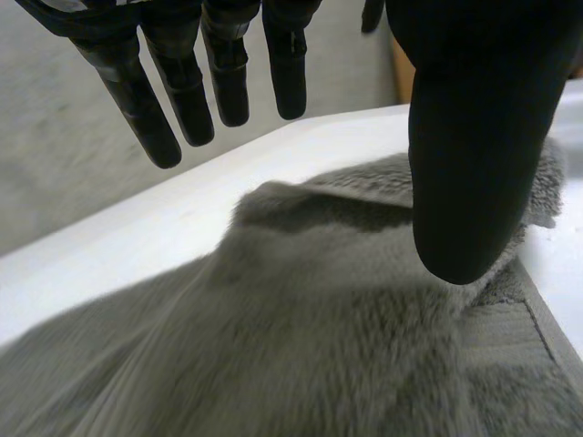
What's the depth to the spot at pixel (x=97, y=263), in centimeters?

38.2 cm

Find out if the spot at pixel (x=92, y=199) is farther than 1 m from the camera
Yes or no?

no

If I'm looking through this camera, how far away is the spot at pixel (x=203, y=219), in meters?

0.417 m

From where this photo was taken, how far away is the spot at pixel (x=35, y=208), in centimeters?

52.8 cm

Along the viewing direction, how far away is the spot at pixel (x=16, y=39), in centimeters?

49.7 cm

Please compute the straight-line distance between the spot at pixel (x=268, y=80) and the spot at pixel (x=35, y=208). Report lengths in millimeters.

554 mm

